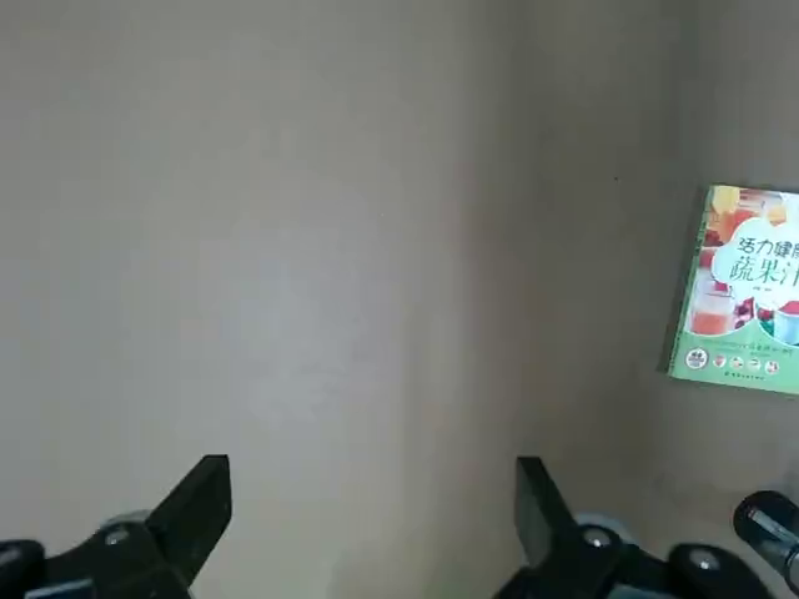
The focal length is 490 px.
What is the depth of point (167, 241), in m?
0.596
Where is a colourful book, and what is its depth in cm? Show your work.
Location: (733, 336)
Endpoints: (731, 384), (754, 190)
Span in the image = √((754 - 731)² + (384 - 190)²) = 195 px
True span ≈ 23.9 cm
Distance from the camera = focal length · true span / span in the image = 490 · 23.9 / 195 = 60.1 cm
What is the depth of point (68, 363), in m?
0.626
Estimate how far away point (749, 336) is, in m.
0.595
